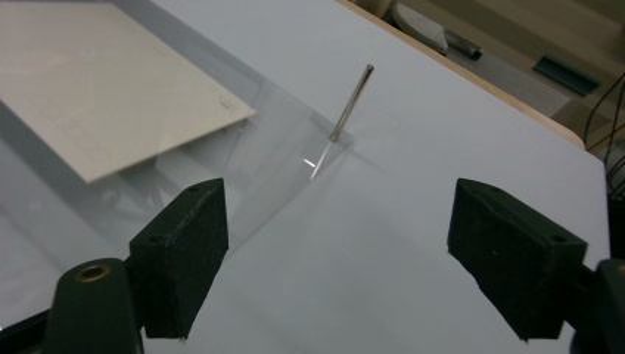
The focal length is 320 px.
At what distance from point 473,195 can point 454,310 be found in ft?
0.498

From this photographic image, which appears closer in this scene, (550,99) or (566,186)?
(566,186)

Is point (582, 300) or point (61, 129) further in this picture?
point (61, 129)

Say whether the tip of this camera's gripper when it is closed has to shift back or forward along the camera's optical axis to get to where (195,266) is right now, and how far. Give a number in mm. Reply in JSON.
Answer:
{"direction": "back", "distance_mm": 36}

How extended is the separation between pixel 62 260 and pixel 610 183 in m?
1.910

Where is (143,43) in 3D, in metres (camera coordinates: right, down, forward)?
(-0.151, -0.119, 0.286)

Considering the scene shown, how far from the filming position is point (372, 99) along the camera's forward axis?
0.328 metres

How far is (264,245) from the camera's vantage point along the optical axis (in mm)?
198

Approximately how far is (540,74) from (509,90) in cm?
63.1

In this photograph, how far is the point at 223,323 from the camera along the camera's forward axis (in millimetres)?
166

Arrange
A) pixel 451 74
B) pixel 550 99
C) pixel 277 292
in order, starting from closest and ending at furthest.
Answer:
pixel 277 292 → pixel 451 74 → pixel 550 99

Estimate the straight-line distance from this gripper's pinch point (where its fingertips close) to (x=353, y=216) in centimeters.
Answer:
12.2

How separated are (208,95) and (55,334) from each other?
0.797 ft

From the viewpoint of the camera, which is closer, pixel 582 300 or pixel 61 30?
pixel 582 300

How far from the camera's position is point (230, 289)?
17.7 cm

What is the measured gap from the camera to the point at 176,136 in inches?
9.12

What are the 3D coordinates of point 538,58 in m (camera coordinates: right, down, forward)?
(0.856, -0.446, 1.199)

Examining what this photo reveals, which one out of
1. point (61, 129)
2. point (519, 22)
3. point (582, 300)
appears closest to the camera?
point (582, 300)

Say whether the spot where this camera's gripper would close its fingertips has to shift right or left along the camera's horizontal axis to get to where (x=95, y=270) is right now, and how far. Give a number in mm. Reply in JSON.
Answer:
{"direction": "left", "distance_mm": 52}

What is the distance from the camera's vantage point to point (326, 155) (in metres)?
0.261

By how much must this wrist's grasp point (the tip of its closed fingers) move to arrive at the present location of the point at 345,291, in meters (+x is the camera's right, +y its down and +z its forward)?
(0.012, 0.063, 0.082)

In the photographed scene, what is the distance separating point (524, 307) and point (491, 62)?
2290 millimetres

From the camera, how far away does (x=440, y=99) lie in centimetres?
36.5

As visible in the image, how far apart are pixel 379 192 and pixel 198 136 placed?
0.144m

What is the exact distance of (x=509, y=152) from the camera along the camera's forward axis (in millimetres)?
338

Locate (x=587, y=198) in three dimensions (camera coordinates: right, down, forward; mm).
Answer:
(283, 22, 327)

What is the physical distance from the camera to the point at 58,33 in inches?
10.39
